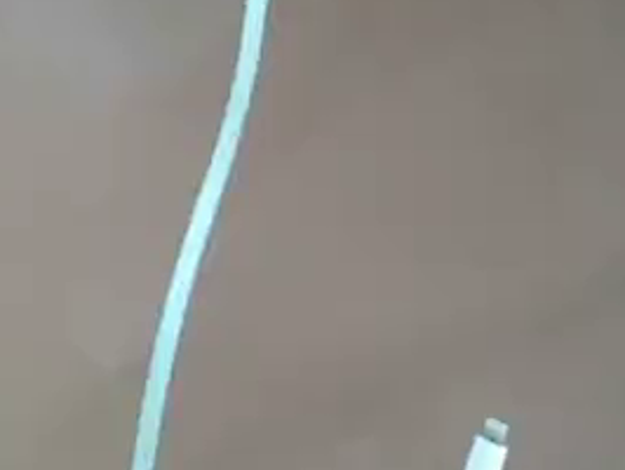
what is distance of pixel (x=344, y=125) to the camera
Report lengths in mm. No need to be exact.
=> Around 391 mm
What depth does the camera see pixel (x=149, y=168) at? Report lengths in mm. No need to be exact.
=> Around 404 mm
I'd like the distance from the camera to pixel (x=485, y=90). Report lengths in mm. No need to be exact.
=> Around 383 mm
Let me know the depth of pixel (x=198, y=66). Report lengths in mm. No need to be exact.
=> Around 388 mm
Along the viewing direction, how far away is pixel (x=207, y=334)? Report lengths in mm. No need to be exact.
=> Around 428 mm
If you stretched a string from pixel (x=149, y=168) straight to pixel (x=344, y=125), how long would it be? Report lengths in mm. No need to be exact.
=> Around 88 mm
